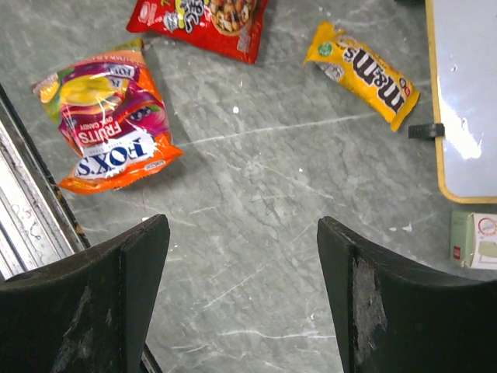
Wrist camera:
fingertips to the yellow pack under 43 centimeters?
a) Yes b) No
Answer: a
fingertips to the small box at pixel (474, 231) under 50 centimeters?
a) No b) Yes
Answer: b
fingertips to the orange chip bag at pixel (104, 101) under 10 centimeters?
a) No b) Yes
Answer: a
